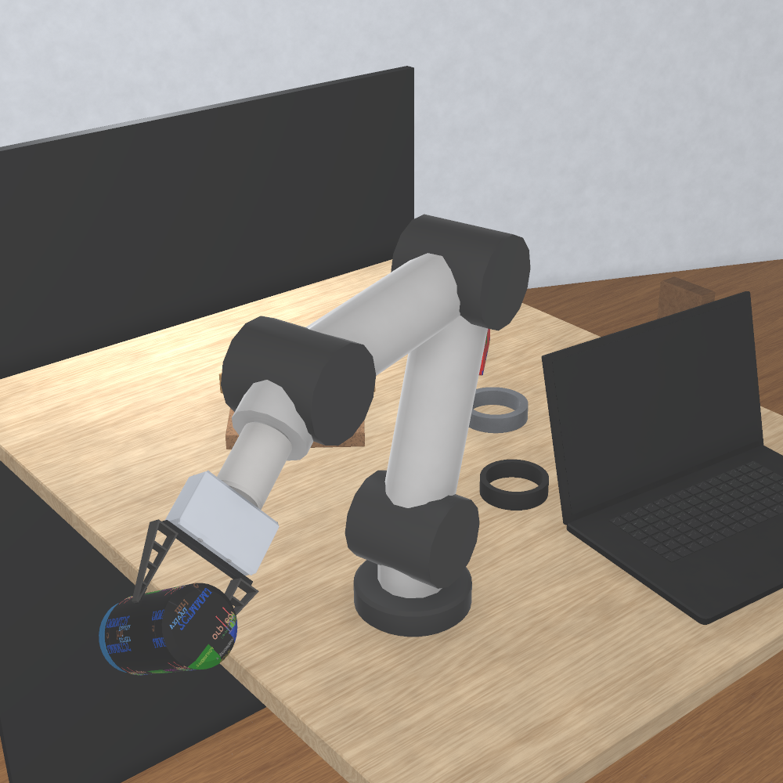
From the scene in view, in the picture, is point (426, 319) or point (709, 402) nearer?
point (426, 319)

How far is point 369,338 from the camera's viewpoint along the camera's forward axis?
127.6 cm

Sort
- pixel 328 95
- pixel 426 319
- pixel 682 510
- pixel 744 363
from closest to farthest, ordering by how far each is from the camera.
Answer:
pixel 426 319, pixel 682 510, pixel 744 363, pixel 328 95

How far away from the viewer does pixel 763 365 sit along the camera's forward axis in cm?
411.3

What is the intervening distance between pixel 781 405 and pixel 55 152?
2580mm

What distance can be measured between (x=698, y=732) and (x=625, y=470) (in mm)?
1166

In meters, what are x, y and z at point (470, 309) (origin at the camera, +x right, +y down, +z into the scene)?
(0.083, -0.085, 1.342)

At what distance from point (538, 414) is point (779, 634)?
565 millimetres

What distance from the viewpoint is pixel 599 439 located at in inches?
64.35

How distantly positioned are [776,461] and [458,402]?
59.0 cm

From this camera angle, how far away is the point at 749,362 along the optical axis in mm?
1763

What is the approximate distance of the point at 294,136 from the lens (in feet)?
7.286

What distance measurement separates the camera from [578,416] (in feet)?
5.284

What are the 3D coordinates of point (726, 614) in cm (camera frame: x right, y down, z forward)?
(38.2, 25.4, 146.9)

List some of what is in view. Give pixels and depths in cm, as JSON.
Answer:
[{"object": "jar", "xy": [169, 630], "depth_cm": 105.9}]

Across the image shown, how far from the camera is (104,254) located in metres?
2.066

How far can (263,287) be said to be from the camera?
2295 millimetres

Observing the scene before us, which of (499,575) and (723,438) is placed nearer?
(499,575)
